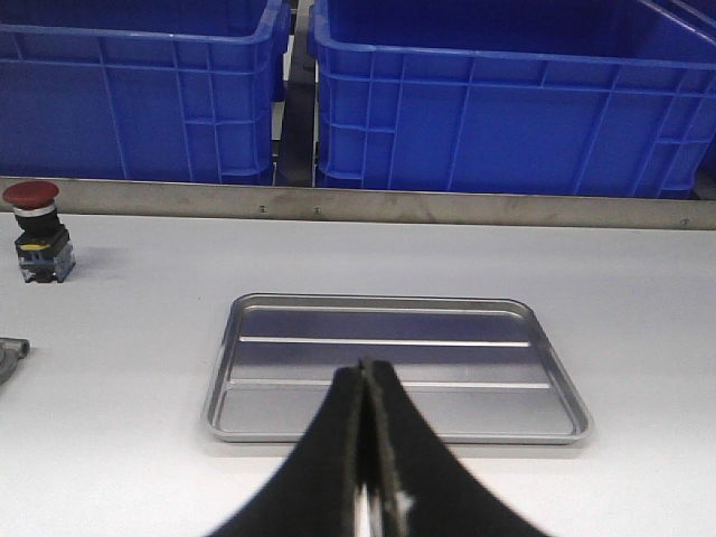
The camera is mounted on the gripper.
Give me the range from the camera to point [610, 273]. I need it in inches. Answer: Around 20.5 inches
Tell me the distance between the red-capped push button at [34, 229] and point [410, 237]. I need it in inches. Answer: Around 13.1 inches
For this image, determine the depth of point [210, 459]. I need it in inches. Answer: Around 12.4 inches
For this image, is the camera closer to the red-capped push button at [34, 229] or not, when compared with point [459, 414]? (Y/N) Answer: N
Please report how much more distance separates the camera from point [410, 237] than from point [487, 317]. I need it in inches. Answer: Around 4.5 inches
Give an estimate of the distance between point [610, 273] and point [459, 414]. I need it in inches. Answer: Around 10.1 inches
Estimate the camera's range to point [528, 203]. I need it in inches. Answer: Around 23.1 inches
